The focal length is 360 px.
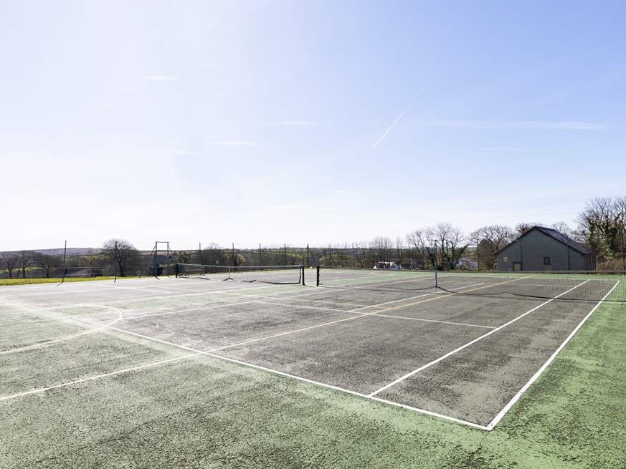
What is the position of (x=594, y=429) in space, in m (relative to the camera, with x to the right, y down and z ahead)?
(3.33, 2.32, 4.34)

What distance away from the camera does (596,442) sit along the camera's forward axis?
4.06 meters

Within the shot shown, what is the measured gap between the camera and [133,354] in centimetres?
781

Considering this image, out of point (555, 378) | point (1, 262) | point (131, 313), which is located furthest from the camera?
point (1, 262)

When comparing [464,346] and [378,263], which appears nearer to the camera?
[464,346]

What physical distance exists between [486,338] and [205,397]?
7194 millimetres

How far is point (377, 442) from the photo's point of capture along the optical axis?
4055mm

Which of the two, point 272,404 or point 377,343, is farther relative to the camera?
point 377,343

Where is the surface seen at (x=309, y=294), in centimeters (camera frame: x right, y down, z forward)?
(-19, 327, 1962)

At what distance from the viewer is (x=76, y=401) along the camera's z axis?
530cm

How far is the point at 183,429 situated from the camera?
14.4 ft

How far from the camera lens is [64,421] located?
15.2 ft

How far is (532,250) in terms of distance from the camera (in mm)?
54133

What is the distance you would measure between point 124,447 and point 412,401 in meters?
3.74

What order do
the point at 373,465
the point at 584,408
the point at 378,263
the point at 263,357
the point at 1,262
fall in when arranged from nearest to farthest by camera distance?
1. the point at 373,465
2. the point at 584,408
3. the point at 263,357
4. the point at 1,262
5. the point at 378,263

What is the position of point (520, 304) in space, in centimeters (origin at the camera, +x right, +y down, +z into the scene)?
(867, 295, 1529)

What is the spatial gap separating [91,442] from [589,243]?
247 ft

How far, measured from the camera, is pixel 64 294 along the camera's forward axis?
20236 mm

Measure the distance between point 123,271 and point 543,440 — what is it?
44.0 m

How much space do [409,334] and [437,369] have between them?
298cm

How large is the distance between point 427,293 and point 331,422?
16.2 meters

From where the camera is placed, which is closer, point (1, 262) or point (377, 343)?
point (377, 343)

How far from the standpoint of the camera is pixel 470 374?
6453 mm
